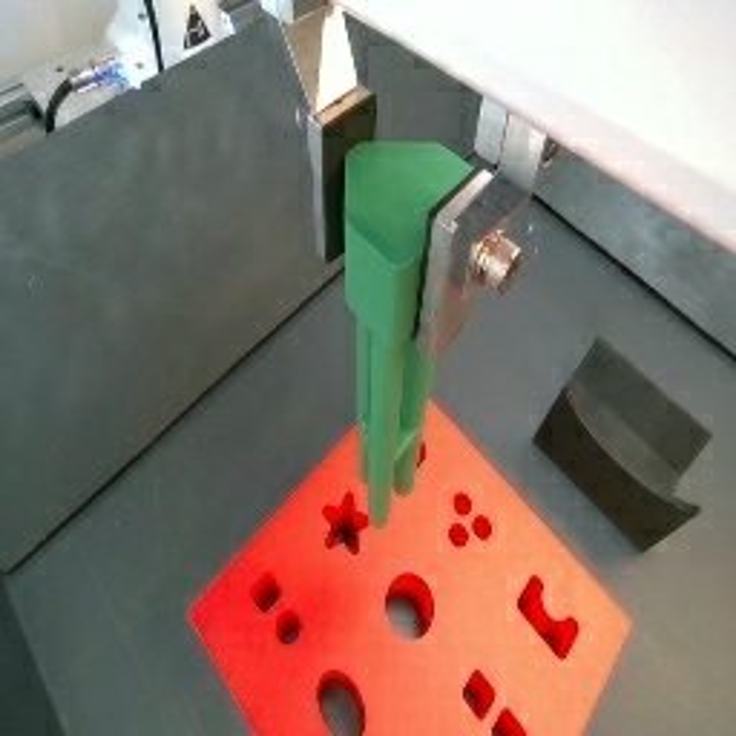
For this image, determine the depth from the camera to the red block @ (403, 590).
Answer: Looks like 358 mm.
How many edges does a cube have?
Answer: A cube has twelve edges.
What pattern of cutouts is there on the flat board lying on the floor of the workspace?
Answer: Holes of various shapes, including a star
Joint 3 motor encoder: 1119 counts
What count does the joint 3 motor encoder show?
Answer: 1119 counts
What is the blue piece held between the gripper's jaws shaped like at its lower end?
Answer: The piece in the jaws is green, not blue, and its lower end splits into thin prongs.
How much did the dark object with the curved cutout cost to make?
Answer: The photo can't show what it cost to make.
